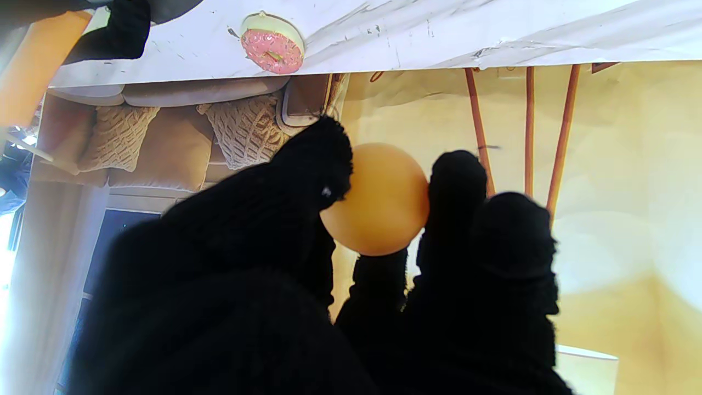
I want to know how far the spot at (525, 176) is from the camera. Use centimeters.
Roughly 45.7 cm from the viewpoint.
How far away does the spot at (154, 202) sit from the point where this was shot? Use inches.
It's about 27.3 in away.
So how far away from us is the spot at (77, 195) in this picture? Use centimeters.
Approximately 79.5 cm.
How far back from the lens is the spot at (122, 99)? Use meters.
The depth is 0.785 m.
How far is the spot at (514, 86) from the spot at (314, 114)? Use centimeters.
35.8 cm
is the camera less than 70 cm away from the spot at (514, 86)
yes
